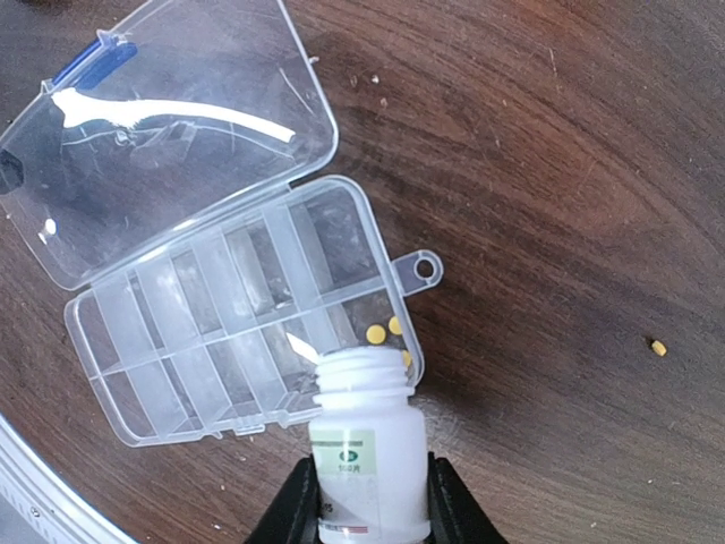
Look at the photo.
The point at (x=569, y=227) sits 11 centimetres from the camera.
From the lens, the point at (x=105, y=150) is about 13 centimetres away.
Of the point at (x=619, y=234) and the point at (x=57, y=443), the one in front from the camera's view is the point at (x=619, y=234).
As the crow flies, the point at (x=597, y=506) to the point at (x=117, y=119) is 25 centimetres.
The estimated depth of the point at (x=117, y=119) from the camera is 12 centimetres.
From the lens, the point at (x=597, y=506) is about 12 centimetres away.
